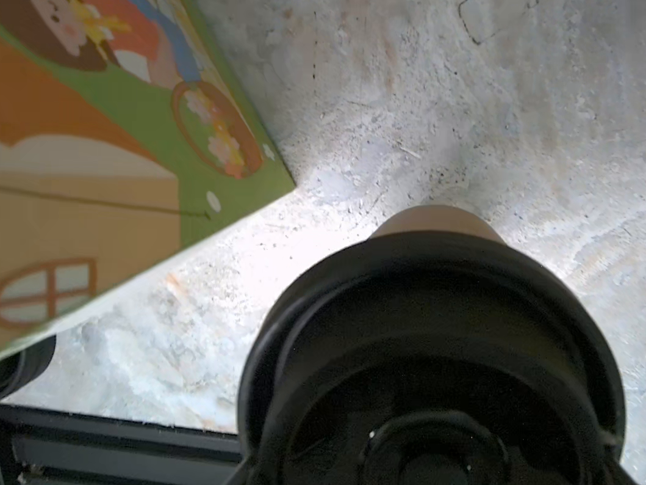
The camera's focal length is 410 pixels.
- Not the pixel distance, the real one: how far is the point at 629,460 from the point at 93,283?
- approx. 27.0 cm
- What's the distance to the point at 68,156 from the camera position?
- approx. 12.5 cm
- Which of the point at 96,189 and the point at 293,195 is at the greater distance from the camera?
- the point at 293,195
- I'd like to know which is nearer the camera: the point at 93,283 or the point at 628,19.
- the point at 93,283
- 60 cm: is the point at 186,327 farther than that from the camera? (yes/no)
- no
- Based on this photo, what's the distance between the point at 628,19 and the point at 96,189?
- approx. 20.8 cm
